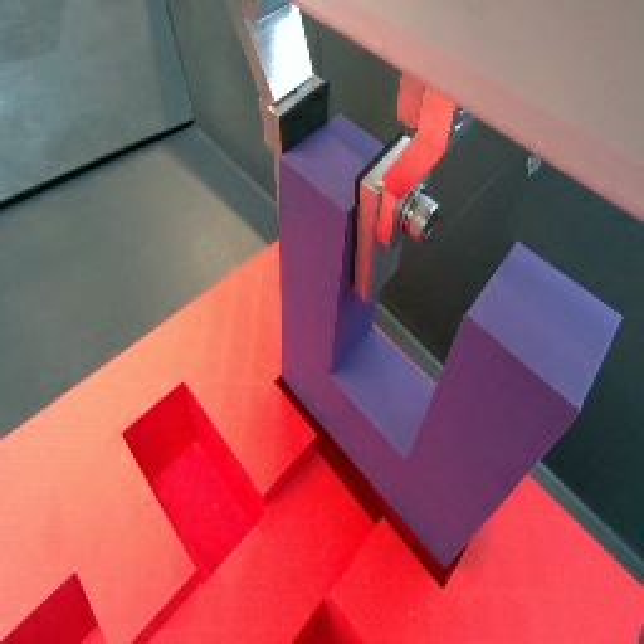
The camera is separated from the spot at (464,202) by 254 millimeters.
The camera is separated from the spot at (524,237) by 235 millimeters.
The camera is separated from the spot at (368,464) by 177 millimeters.
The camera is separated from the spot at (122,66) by 387 millimeters.
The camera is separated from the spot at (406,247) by 287 millimeters.
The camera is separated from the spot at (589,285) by 217 millimeters.
